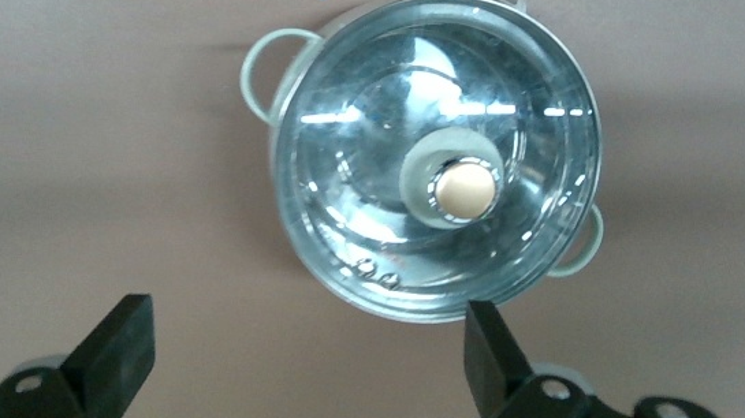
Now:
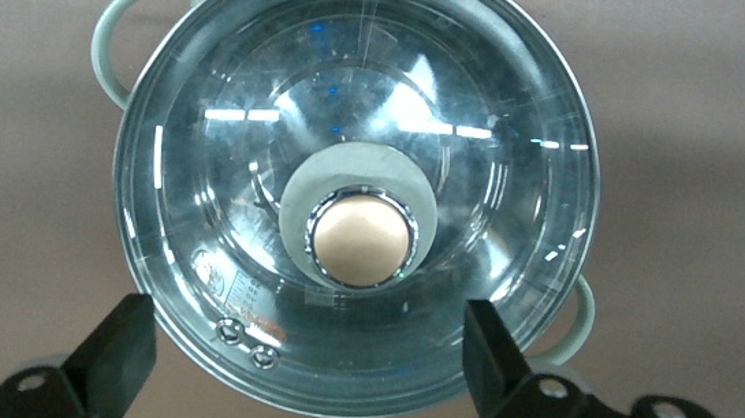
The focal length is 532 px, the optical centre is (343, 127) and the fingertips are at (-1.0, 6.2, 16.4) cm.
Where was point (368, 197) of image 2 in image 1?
[466, 163]
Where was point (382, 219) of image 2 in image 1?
[477, 176]
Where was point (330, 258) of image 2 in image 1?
[448, 205]
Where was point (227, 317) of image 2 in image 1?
[360, 258]
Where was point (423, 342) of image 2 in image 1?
[500, 252]
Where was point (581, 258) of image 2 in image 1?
[593, 189]
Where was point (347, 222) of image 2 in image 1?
[457, 181]
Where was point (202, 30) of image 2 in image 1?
[322, 62]
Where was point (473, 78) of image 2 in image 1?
[502, 72]
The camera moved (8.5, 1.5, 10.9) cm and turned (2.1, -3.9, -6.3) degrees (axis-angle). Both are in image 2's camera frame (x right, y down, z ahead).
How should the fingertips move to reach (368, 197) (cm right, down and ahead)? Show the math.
Match in image 1: (466, 163)
Lens distortion: small
With the camera's turn undone = (466, 163) rotated by (-2.1, 3.9, 6.3) degrees = (499, 199)
Disparity in x = 499 − 368 = 131 px
Pixels from centre = 499 − 343 = 156 px
Depth = (focal length × move right − pixels from centre × move ahead) ÷ disparity = (532 × 8.5 − 156 × 10.9) ÷ 131 = (4522 − 1700.4) ÷ 131 = 2821.6 ÷ 131 = 21.5 cm
Right of the camera = (x − centre x) × depth ÷ focal length = (368 − 343) × 21.5 ÷ 532 = 1.0 cm
Down from the camera = (y − centre y) × depth ÷ focal length = (197 − 127) × 21.5 ÷ 532 = 2.8 cm
Offset = (right, down, depth) − fingertips = (1.0, 2.8, 21.5) − (-1.0, 6.2, 16.4) = (2.0, -3.4, 5.1) cm
If I closed now, would that point be between the fingertips? no
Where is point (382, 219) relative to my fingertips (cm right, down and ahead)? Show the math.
Match in image 1: (477, 176)
Lens distortion: small
With the camera's turn undone = (477, 176) rotated by (-2.1, 3.9, 6.3) degrees = (509, 214)
Disparity in x = 509 − 382 = 127 px
Pixels from centre = 509 − 343 = 166 px
Depth = (focal length × move right − pixels from centre × move ahead) ÷ disparity = (532 × 8.5 − 166 × 10.9) ÷ 127 = (4522 − 1809.4) ÷ 127 = 2712.6 ÷ 127 = 21.4 cm
Right of the camera = (x − centre x) × depth ÷ focal length = (382 − 343) × 21.4 ÷ 532 = 1.6 cm
Down from the camera = (y − centre y) × depth ÷ focal length = (219 − 127) × 21.4 ÷ 532 = 3.7 cm
Offset = (right, down, depth) − fingertips = (1.6, 3.7, 21.4) − (-1.0, 6.2, 16.4) = (2.6, -2.5, 5.0) cm
If I closed now, would that point be between the fingertips? no
